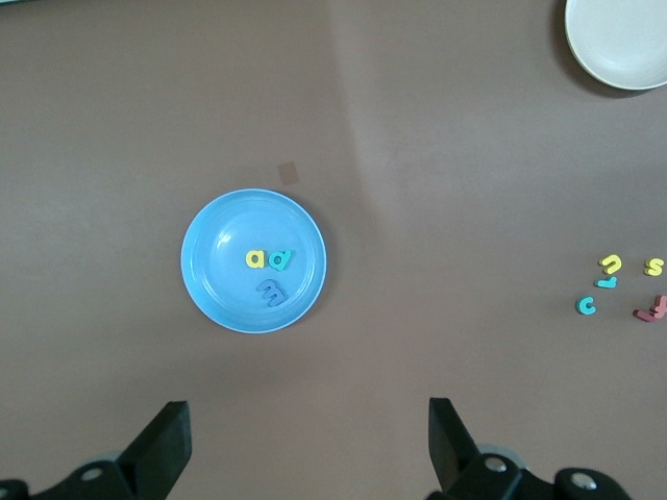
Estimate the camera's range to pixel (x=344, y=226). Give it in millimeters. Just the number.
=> 570
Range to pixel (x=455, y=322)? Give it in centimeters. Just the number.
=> 58.0
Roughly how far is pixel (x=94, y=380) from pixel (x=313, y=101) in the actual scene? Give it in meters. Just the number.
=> 0.512
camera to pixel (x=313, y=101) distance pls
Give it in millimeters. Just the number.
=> 557
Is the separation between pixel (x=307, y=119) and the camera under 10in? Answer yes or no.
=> no
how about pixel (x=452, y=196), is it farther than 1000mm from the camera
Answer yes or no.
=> no
